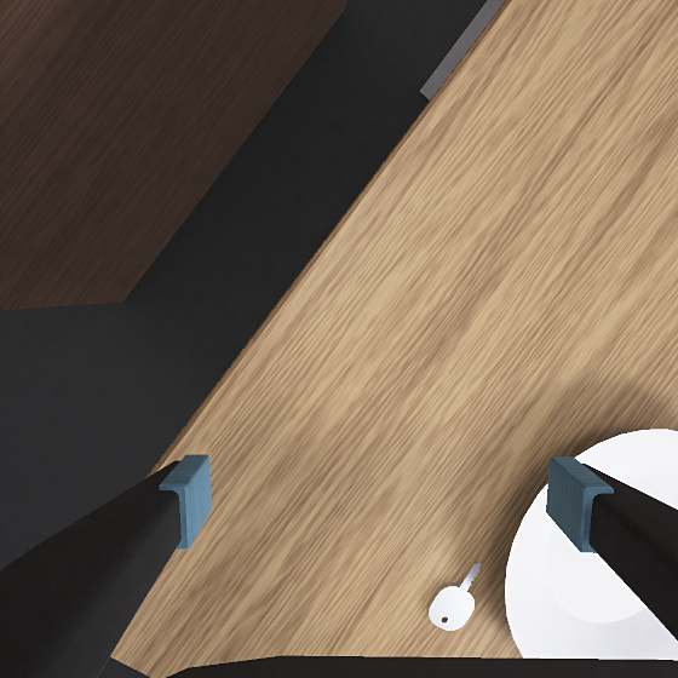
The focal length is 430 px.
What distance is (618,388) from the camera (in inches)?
10.28

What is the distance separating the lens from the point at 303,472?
23.6 cm

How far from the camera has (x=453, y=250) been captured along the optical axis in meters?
0.24

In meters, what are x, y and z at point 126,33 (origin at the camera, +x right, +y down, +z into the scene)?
(-0.198, -0.285, 0.404)

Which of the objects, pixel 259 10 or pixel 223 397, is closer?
pixel 223 397

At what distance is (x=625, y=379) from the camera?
0.858 ft

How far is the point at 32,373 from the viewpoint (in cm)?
96.9

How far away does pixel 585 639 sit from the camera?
0.27 meters

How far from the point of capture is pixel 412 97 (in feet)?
3.40

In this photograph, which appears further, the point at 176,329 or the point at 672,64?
the point at 176,329

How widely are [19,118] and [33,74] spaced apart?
0.04 meters

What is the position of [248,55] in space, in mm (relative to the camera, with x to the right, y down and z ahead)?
(-143, -449, 685)

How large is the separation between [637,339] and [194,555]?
282 millimetres

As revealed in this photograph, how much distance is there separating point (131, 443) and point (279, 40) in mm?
897

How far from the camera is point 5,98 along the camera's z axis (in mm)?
333

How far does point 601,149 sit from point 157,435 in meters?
1.03

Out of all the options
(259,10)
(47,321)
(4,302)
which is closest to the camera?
(4,302)
